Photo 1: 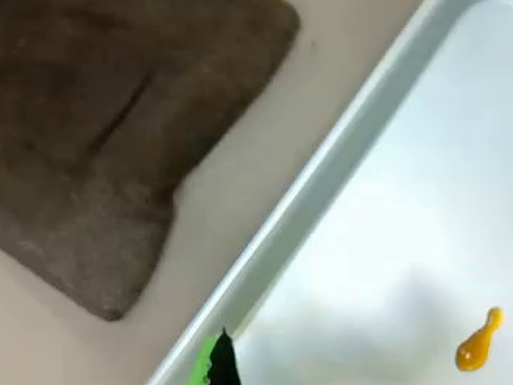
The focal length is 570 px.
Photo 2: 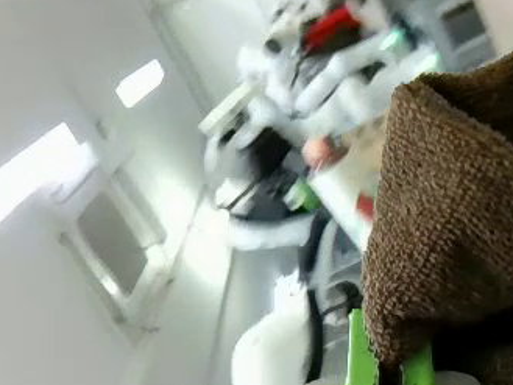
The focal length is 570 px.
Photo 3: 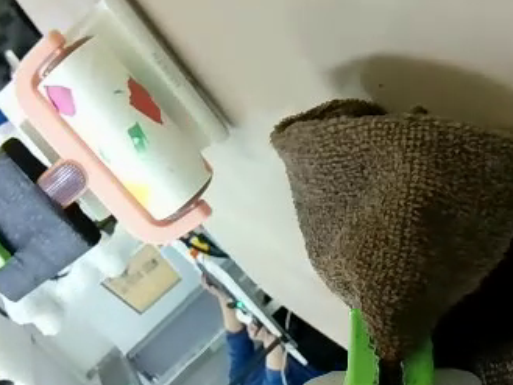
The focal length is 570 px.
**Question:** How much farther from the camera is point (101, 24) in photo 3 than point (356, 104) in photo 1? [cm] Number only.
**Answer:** 6.3

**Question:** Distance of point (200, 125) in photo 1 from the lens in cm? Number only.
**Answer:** 24.7

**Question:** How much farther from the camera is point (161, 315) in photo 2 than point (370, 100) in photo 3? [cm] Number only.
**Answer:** 295.7

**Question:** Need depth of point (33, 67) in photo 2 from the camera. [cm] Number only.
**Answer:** 305.7

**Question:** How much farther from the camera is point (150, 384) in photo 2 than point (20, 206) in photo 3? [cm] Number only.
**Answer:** 238.6

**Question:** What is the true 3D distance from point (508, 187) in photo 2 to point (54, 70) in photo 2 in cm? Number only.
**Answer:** 350.6

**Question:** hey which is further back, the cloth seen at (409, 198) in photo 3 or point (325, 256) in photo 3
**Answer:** point (325, 256) in photo 3

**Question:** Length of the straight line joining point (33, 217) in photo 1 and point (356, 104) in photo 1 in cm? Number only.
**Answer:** 15.0

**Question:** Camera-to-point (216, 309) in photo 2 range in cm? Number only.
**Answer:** 381.5

